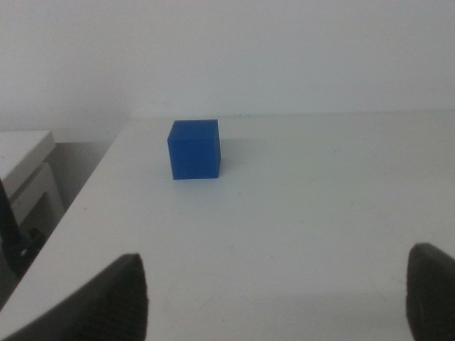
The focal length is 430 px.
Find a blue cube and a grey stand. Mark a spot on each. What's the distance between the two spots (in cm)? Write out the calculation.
Blue cube: at (194, 149), depth ≈ 47.2 cm
Grey stand: at (1, 199), depth ≈ 45.5 cm
Offset in the image plane ≈ 20.8 cm
Depth offset = 47.2 - 45.5 = 1.7 cm
Straight-line distance = sqrt(offset in the image plane^2 + depth offset^2) = sqrt(20.8^2 + 1.7^2) = 20.9 cm
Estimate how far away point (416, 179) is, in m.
0.477
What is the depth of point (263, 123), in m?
0.631
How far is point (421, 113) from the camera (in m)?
0.641
